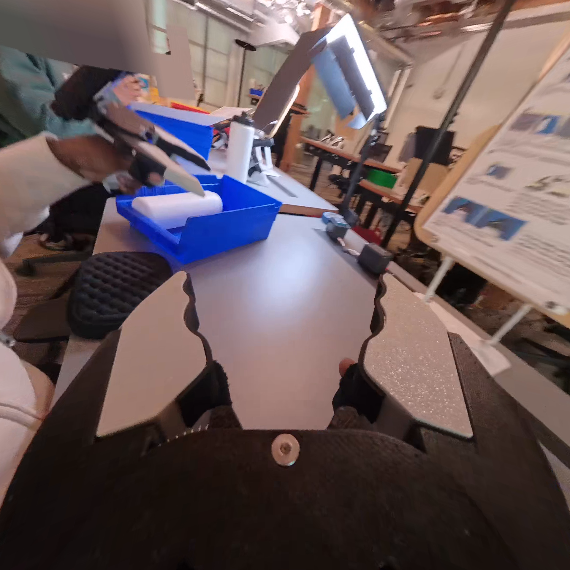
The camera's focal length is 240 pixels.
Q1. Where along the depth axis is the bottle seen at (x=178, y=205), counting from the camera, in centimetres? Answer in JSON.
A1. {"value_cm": 52.1}

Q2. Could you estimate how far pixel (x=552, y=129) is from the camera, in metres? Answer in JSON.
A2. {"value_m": 0.369}

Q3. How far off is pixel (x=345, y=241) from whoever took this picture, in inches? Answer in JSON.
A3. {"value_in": 31.3}

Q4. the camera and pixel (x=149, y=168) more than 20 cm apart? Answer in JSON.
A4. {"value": true}

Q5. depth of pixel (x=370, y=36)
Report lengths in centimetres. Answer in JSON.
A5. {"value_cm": 410.1}

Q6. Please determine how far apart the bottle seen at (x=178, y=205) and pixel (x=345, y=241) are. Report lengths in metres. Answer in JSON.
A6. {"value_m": 0.512}

